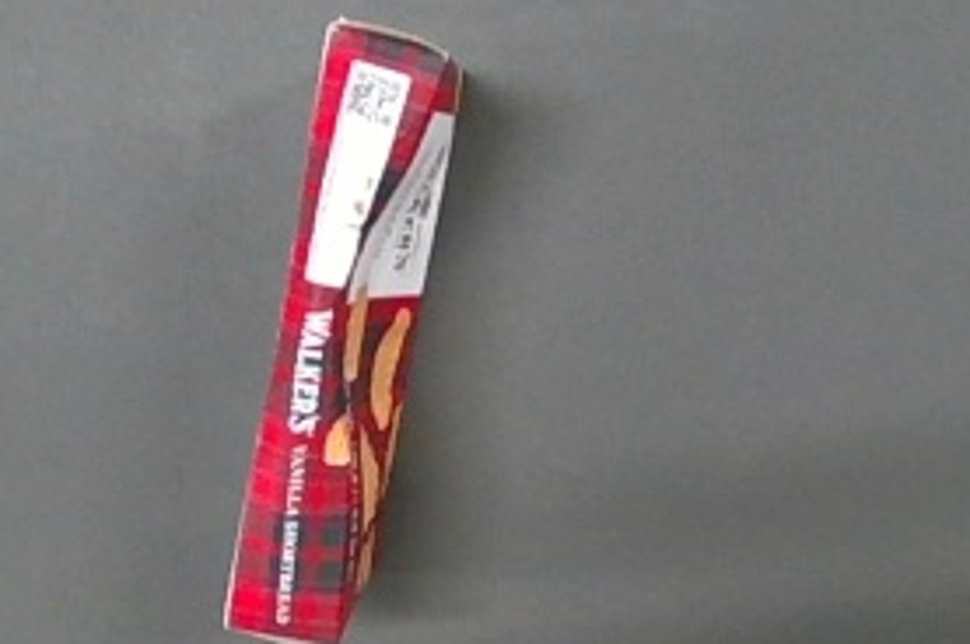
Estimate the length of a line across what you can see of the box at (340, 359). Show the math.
Real size: about 20.9 cm
Endpoints: (291, 640), (398, 37)
Apparent size = sqrt((398 - 291)^2 + (640 - 37)^2) = 612 px
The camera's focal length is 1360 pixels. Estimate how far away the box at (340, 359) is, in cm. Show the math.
Depth = focal length * real size / apparent size = 1360 * 20.9 / 612 = 46.4 cm
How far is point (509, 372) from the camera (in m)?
0.56
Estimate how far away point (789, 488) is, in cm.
56.1
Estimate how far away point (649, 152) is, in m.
0.54
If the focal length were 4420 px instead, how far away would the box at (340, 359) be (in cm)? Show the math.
Depth = focal length * real size / apparent size = 4420 * 20.9 / 612 = 150.9 cm
